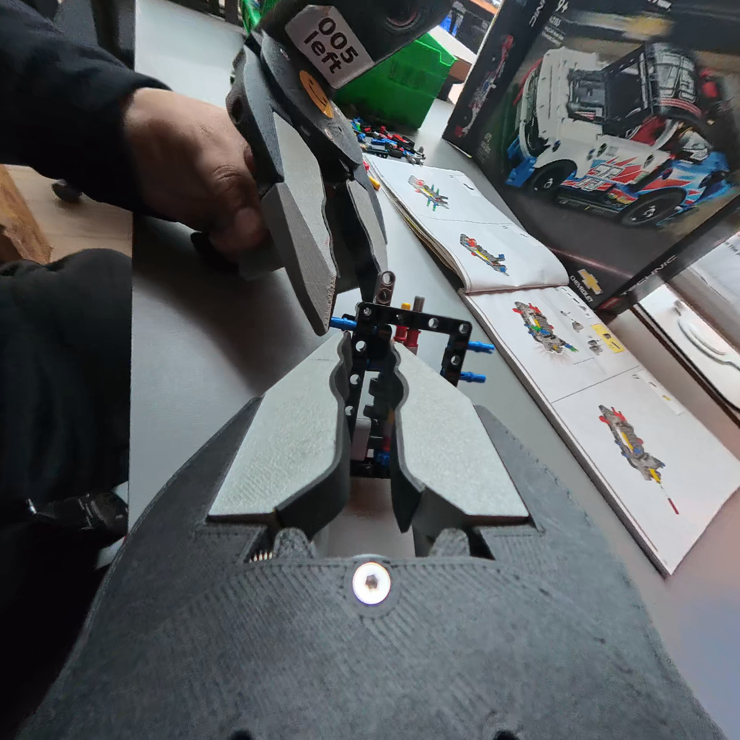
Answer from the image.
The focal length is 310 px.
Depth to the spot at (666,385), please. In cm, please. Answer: approximately 35.9 cm
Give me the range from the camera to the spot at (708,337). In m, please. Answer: approximately 0.465 m
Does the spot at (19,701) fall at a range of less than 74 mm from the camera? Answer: no
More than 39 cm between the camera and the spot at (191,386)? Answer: no
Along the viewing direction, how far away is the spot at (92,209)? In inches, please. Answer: approximately 43.9 in
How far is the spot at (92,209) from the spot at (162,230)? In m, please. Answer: approximately 1.305 m
